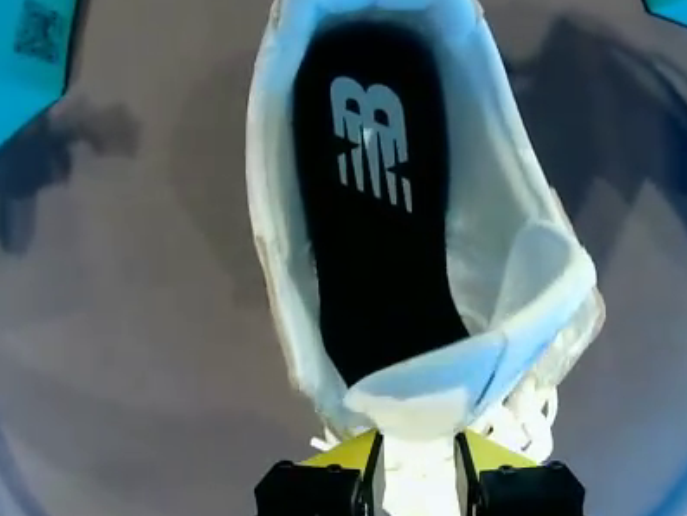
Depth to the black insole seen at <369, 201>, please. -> ~14.8 cm
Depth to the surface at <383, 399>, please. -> ~8.3 cm
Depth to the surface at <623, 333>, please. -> ~19.6 cm
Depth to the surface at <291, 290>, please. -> ~9.7 cm
